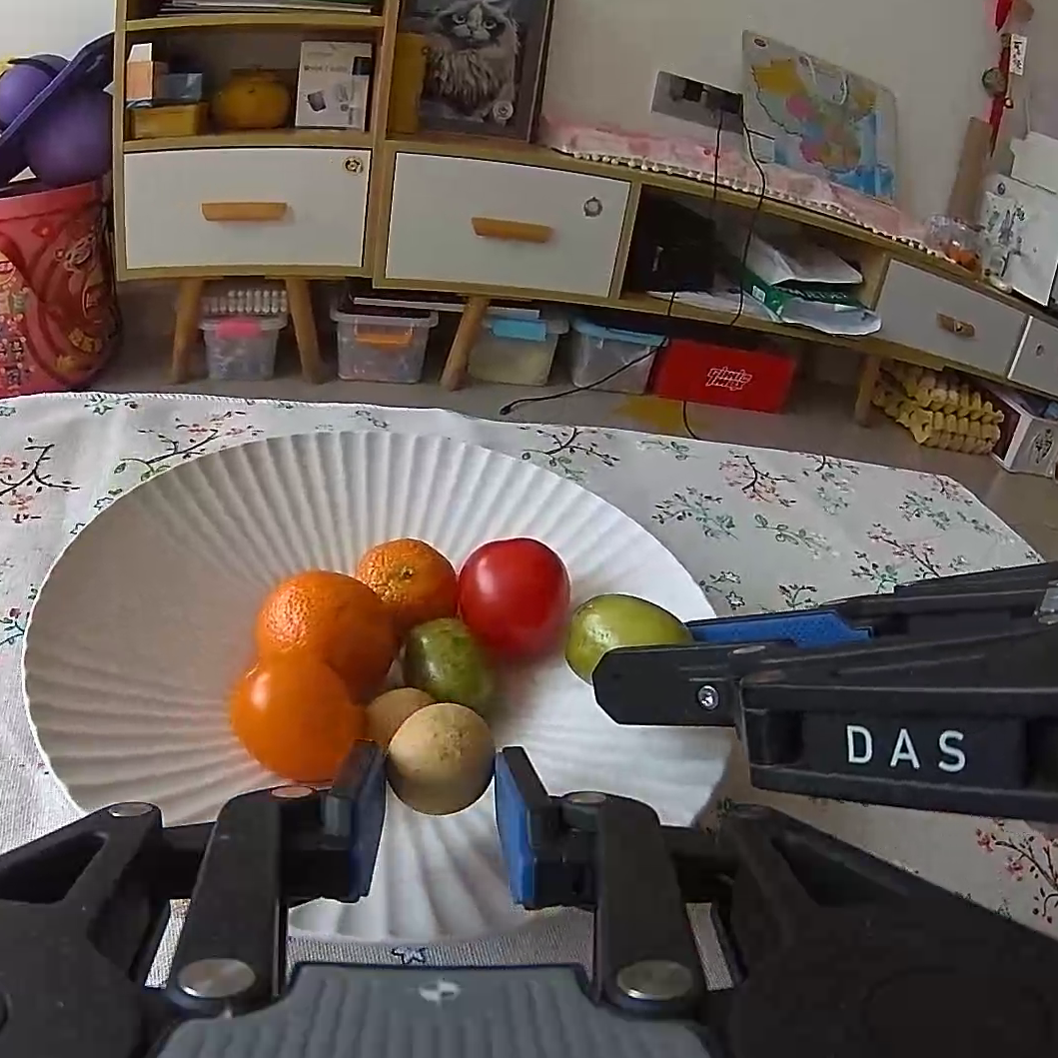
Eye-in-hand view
how wide is the red tomato-like fruit located at [513, 580], more than 6 centimeters? (Y/N)
N
So how far is the white ribbed bowl located at [147, 607] from the red bin located at [36, 252], in centimeters?
101.1 centimeters
